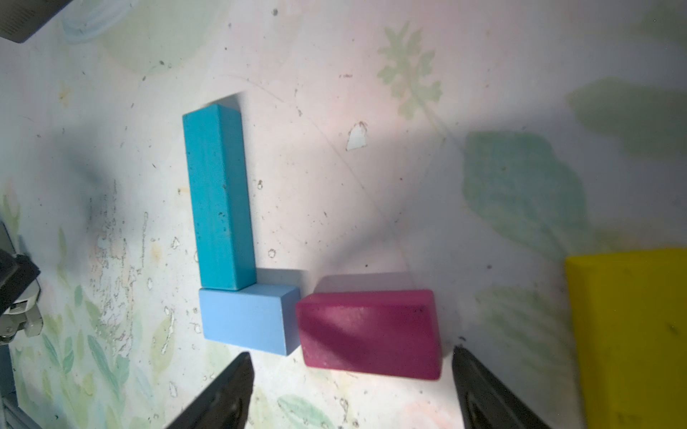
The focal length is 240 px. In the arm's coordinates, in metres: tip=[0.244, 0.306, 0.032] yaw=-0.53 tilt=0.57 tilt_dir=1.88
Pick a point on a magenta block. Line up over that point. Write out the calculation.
Magenta block: at (373, 333)
Where the gripper would land: (359, 352)
Error right in the picture ≈ 0.005 m
Error up in the picture ≈ 0.009 m
Picture right, in the arm's axes = (cos(yaw), sin(yaw)) = (cos(-0.53), sin(-0.53)) = (0.863, -0.506)
Picture up, in the arm's axes = (-sin(yaw), cos(yaw)) = (0.506, 0.863)
Move = error right · picture right + error up · picture up = 0.005 · (0.863, -0.506) + 0.009 · (0.506, 0.863) = (0.009, 0.005) m
Goal = tip + move = (0.244, 0.306) + (0.009, 0.005) = (0.253, 0.311) m
Length of the move = √(0.009² + 0.005²) = 0.010 m
Already lined up (within 0.02 m)? 0.010 < 0.02, so yes
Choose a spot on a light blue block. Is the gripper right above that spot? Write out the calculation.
Light blue block: at (213, 131)
Where the gripper would land: (359, 352)
Error right in the picture ≈ -0.078 m
Error up in the picture ≈ 0.088 m
Picture right, in the arm's axes = (cos(yaw), sin(yaw)) = (cos(-0.53), sin(-0.53)) = (0.863, -0.506)
Picture up, in the arm's axes = (-sin(yaw), cos(yaw)) = (0.506, 0.863)
Move = error right · picture right + error up · picture up = -0.078 · (0.863, -0.506) + 0.088 · (0.506, 0.863) = (-0.023, 0.115) m
Goal = tip + move = (0.244, 0.306) + (-0.023, 0.115) = (0.221, 0.421) m
Length of the move = √((-0.023)² + 0.115²) = 0.117 m
Lined up (within 0.02 m)? 0.117 ≥ 0.02, so no
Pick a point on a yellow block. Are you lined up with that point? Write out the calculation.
Yellow block: at (628, 289)
Where the gripper would land: (359, 352)
Error right in the picture ≈ 0.076 m
Error up in the picture ≈ 0.037 m
Picture right, in the arm's axes = (cos(yaw), sin(yaw)) = (cos(-0.53), sin(-0.53)) = (0.863, -0.506)
Picture up, in the arm's axes = (-sin(yaw), cos(yaw)) = (0.506, 0.863)
Move = error right · picture right + error up · picture up = 0.076 · (0.863, -0.506) + 0.037 · (0.506, 0.863) = (0.084, -0.007) m
Goal = tip + move = (0.244, 0.306) + (0.084, -0.007) = (0.328, 0.299) m
Length of the move = √(0.084² + (-0.007)²) = 0.084 m
Lined up (within 0.02 m)? 0.084 ≥ 0.02, so no
